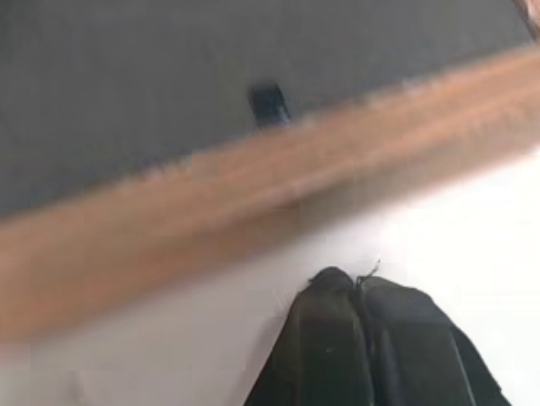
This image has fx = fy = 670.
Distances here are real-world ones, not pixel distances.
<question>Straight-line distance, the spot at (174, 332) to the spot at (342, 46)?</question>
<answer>5 cm</answer>
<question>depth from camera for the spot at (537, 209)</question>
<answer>12 cm</answer>
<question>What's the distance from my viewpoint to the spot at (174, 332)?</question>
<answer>10 cm</answer>
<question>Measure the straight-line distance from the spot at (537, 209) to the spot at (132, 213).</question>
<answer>7 cm</answer>
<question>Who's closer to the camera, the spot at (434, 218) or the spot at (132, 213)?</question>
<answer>the spot at (132, 213)</answer>
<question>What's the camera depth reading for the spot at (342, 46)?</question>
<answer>10 cm</answer>
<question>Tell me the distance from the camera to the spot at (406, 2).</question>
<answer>11 cm</answer>
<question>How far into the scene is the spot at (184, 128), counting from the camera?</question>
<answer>10 cm</answer>
